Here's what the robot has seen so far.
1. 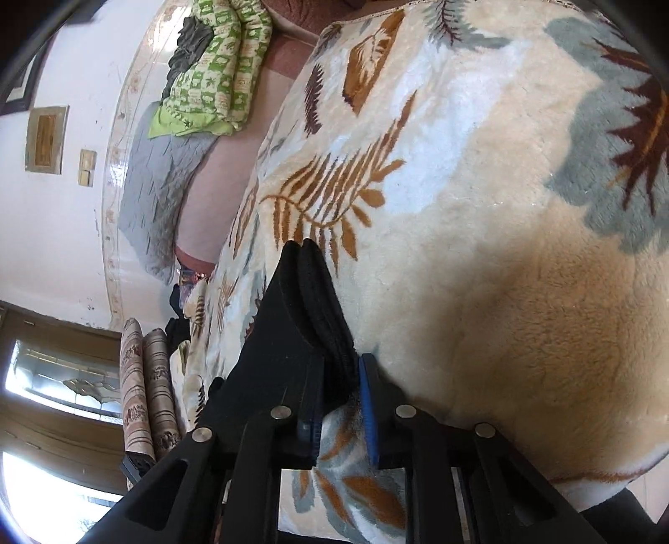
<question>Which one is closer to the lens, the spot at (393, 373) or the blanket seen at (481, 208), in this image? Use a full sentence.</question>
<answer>The spot at (393, 373) and the blanket seen at (481, 208) differ in depth, and the closer of them is the blanket seen at (481, 208).</answer>
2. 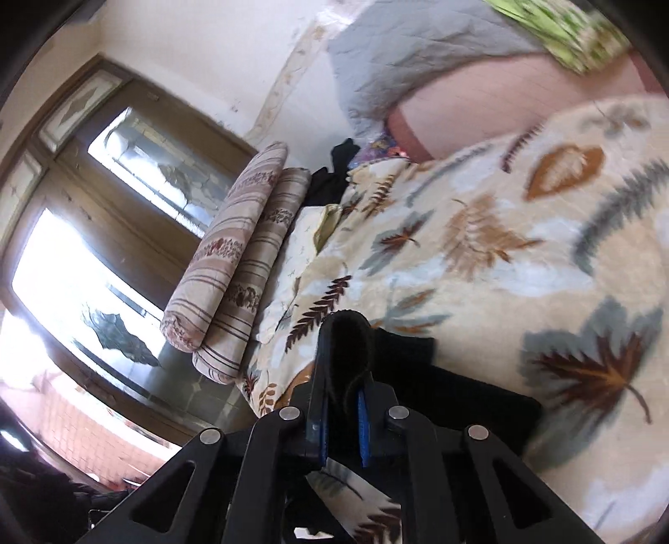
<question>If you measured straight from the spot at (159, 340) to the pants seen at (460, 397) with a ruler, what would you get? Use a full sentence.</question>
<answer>The spot at (159, 340) and the pants seen at (460, 397) sit about 137.2 cm from each other.</answer>
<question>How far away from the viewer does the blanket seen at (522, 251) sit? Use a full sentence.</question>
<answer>The estimated depth of the blanket seen at (522, 251) from the camera is 22.2 cm.</answer>
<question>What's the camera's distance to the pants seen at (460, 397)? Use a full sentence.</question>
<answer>Seen from the camera, the pants seen at (460, 397) lie at a depth of 18.0 cm.</answer>
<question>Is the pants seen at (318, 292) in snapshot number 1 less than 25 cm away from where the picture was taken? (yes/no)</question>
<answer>yes</answer>
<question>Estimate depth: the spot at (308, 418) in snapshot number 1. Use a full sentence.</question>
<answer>The range from the camera to the spot at (308, 418) in snapshot number 1 is 7.3 cm.</answer>
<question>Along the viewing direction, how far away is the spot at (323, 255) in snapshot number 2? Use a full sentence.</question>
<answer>The camera sees the spot at (323, 255) in snapshot number 2 at a depth of 54.6 cm.</answer>
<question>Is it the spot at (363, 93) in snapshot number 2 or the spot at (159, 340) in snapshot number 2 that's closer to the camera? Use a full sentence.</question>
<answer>Of the spot at (363, 93) in snapshot number 2 and the spot at (159, 340) in snapshot number 2, the one in front from the camera's view is the spot at (363, 93) in snapshot number 2.</answer>
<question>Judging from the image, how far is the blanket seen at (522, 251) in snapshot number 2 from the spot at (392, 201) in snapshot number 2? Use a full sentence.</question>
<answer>Going straight from the blanket seen at (522, 251) in snapshot number 2 to the spot at (392, 201) in snapshot number 2 covers 38.4 cm.</answer>
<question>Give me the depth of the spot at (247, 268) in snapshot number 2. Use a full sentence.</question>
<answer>Seen from the camera, the spot at (247, 268) in snapshot number 2 lies at a depth of 65.7 cm.</answer>
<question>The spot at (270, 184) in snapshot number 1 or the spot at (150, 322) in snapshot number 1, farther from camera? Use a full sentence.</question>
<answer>Between the spot at (270, 184) in snapshot number 1 and the spot at (150, 322) in snapshot number 1, the object deeper in the scene is the spot at (150, 322) in snapshot number 1.</answer>
